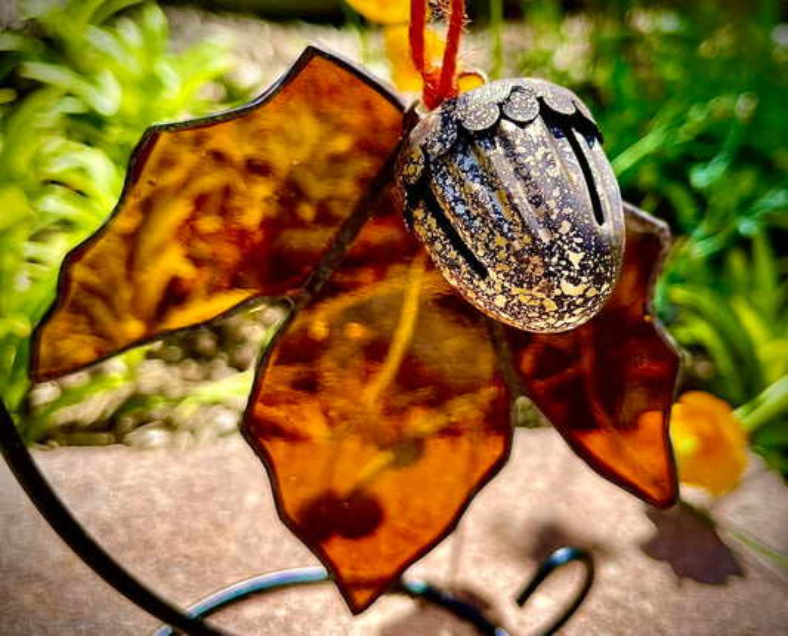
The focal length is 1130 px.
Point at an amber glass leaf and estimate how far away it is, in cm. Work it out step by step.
Location: (380, 413)
Opposite edges: (354, 611), (401, 218)
Apparent size = √((401 - 354)² + (611 - 218)²) = 396 px
Actual size ≈ 7.0 cm
Depth = focal length × actual size / apparent size = 1130 × 7.0 / 396 = 20.0 cm
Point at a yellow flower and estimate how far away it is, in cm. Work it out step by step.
Location: (707, 442)
Opposite edges: (691, 391), (722, 493)
Apparent size = √((722 - 691)² + (493 - 391)²) = 107 px
Actual size ≈ 3.1 cm
Depth = focal length × actual size / apparent size = 1130 × 3.1 / 107 = 32.7 cm
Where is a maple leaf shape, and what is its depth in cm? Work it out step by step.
Location: (355, 323)
Opposite edges: (124, 194), (670, 500)
Apparent size = √((670 - 124)² + (500 - 194)²) = 626 px
Actual size ≈ 10.9 cm
Depth = focal length × actual size / apparent size = 1130 × 10.9 / 626 = 19.7 cm
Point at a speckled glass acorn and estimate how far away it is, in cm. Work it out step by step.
Location: (516, 203)
Opposite edges: (460, 96), (578, 324)
Apparent size = √((578 - 460)² + (324 - 96)²) = 257 px
Actual size ≈ 3.9 cm
Depth = focal length × actual size / apparent size = 1130 × 3.9 / 257 = 17.1 cm
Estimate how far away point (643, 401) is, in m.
0.206
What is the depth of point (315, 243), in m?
0.190
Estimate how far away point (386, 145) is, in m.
0.186
